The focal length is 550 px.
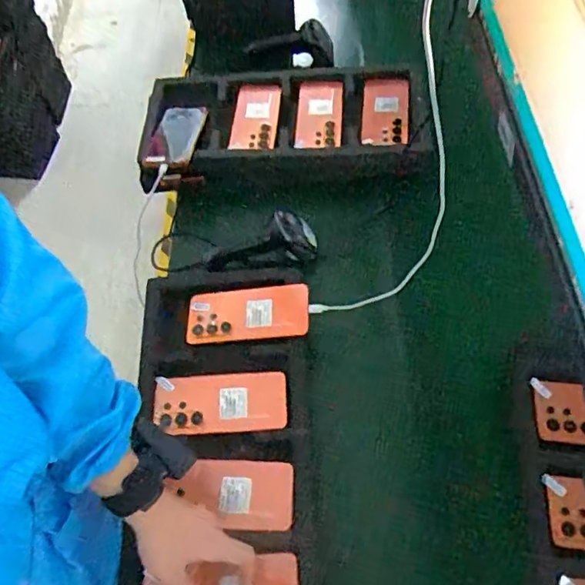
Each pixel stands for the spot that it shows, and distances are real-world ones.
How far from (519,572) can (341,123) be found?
0.734 m

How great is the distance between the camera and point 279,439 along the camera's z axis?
0.700m

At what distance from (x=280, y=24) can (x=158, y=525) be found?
1.030 meters

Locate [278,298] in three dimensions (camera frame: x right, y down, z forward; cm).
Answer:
(-2.0, 0.8, 77.4)

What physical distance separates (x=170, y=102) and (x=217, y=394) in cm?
58.6

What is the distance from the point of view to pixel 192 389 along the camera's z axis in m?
0.730

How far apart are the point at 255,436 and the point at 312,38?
81.3cm

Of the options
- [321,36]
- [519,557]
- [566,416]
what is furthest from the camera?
[321,36]

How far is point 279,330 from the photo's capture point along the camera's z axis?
751 millimetres

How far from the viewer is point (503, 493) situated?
2.198ft

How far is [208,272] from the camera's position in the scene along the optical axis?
2.756 feet

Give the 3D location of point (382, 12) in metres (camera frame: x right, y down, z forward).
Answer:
(0.210, -0.651, 1.289)

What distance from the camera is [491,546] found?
0.645m

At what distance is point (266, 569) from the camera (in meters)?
0.617

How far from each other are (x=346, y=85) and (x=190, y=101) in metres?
0.293

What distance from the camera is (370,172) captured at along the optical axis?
940 millimetres

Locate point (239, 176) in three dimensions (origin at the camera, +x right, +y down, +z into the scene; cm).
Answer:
(-9.1, -19.6, 93.9)

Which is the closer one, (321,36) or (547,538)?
(547,538)

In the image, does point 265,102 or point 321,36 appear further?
point 321,36

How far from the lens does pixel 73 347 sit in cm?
46.3

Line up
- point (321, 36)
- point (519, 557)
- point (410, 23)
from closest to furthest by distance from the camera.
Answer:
1. point (519, 557)
2. point (321, 36)
3. point (410, 23)

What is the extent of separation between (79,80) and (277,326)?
218.7 centimetres

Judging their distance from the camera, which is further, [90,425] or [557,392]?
[557,392]
